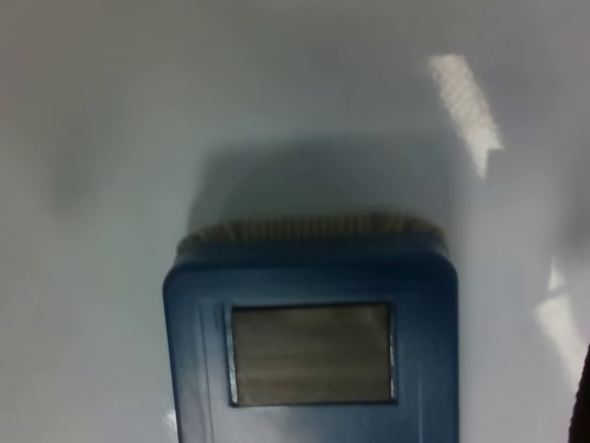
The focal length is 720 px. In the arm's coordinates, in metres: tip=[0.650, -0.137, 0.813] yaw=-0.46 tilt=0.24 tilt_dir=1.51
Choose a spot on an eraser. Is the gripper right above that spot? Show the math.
Eraser: pixel (314, 368)
Spot straight below the gripper: (277, 372)
Offset right in the image ~ 0.007 m
Offset up in the image ~ 0.001 m
Image right, in the arm's axes = (cos(yaw), sin(yaw)) = (cos(-0.46), sin(-0.46)) = (0.896, -0.444)
Image up, in the arm's axes = (-sin(yaw), cos(yaw)) = (0.444, 0.896)
Move = offset right * image right + offset up * image up = 0.007 * (0.896, -0.444) + 0.001 * (0.444, 0.896) = (0.007, -0.002) m
Goal = tip + move = (0.650, -0.137) + (0.007, -0.002) = (0.657, -0.139) m
Distance to move = sqrt(0.007**2 + (-0.002)**2) = 0.007 m
Lined up (within 0.02 m)? 0.007 < 0.02, so yes
